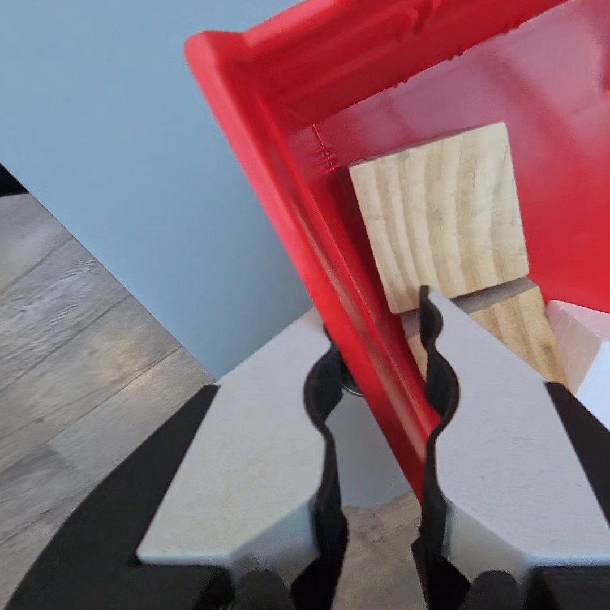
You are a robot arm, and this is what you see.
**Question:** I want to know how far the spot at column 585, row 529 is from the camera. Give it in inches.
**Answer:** 2.3 inches

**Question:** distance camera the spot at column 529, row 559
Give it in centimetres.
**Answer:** 5.6 centimetres

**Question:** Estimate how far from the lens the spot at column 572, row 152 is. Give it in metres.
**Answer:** 0.177 metres

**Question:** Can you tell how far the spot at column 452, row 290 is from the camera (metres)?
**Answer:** 0.151 metres

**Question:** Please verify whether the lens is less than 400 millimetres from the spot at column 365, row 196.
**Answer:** Yes

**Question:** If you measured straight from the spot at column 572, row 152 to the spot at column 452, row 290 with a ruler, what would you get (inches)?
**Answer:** 3.5 inches

